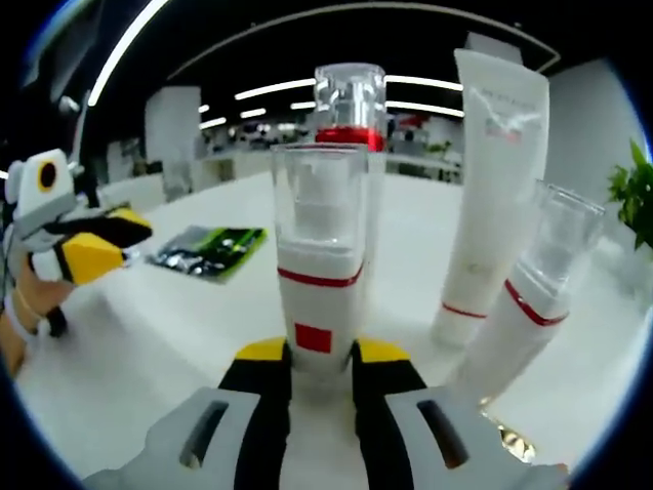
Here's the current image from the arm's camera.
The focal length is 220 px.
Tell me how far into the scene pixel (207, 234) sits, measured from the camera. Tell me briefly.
From the viewpoint of this photo, pixel (207, 234) is 29.5 cm away.
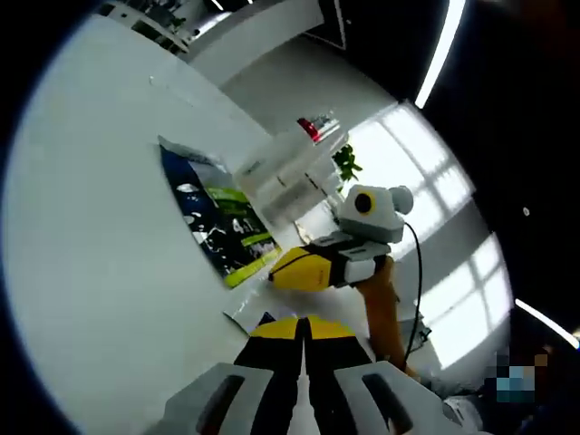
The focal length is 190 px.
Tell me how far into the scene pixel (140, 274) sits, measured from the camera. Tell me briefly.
From the viewpoint of this photo, pixel (140, 274) is 7.1 cm away.
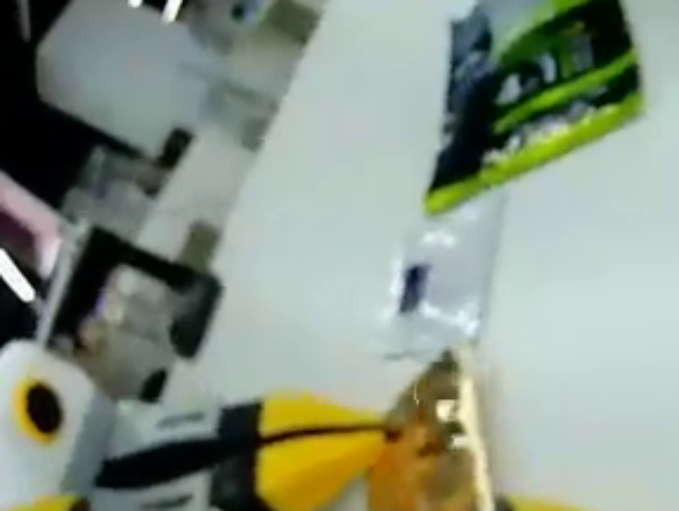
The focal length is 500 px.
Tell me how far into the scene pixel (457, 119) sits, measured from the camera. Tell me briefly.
From the viewpoint of this photo, pixel (457, 119) is 24.1 cm away.
